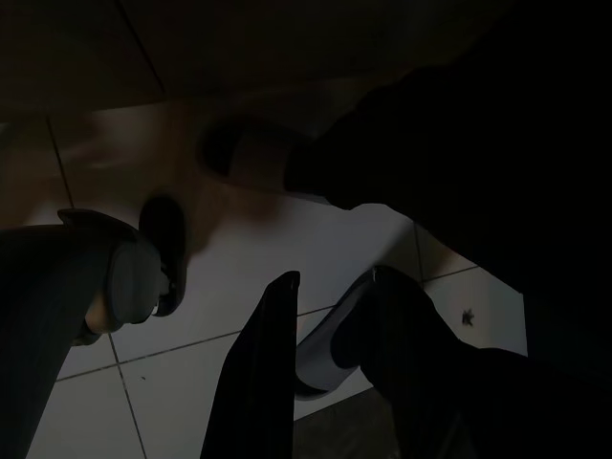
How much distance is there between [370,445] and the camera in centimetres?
72.5

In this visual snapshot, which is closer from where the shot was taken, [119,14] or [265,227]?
[119,14]

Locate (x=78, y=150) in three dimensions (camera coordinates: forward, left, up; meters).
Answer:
(0.542, 0.321, 0.101)

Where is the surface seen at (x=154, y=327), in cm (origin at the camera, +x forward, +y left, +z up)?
(60.2, 23.8, -16.4)

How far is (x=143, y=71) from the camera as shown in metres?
0.41

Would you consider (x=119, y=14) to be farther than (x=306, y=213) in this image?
No

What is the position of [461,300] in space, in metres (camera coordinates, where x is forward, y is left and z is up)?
(0.736, -0.296, -0.150)

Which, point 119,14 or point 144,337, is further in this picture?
point 144,337

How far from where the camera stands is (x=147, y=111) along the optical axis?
55.4 cm

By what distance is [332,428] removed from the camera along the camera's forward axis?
0.70 meters

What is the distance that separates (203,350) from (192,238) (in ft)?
0.60

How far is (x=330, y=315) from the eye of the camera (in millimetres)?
663

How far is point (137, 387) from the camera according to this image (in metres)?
0.61

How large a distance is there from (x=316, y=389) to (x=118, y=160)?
0.49m

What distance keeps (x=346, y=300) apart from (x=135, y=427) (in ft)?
1.30

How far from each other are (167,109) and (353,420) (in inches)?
24.52

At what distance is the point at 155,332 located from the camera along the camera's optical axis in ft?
1.98

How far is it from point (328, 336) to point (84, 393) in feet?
1.27

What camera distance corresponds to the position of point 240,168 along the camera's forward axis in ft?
1.92

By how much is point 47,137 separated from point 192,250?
0.25 metres

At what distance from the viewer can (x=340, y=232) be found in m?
0.65
